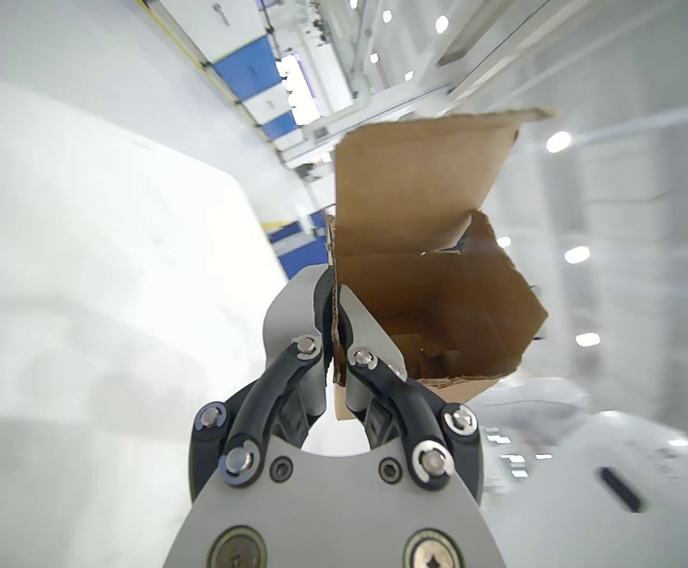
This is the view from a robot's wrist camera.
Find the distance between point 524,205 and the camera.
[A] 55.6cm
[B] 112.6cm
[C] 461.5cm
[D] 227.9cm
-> C
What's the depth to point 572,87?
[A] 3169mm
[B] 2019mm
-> A
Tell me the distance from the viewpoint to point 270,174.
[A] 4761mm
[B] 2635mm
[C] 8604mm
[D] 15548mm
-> A
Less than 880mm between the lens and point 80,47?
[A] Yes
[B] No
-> B
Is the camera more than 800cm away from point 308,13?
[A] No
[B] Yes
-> A
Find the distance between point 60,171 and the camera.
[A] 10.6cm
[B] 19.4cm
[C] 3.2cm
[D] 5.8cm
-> B
